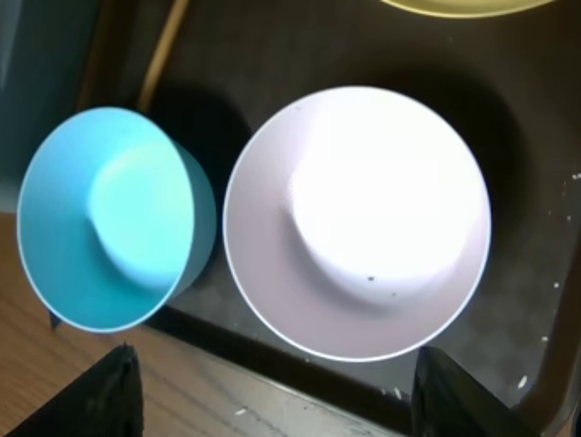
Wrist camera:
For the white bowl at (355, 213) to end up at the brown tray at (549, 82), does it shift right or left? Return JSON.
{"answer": "right"}
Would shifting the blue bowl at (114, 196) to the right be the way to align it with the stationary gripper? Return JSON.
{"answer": true}
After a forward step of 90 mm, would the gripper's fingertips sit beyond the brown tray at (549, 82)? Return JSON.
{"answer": false}
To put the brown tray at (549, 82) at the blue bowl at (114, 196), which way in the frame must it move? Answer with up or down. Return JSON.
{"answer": "down"}
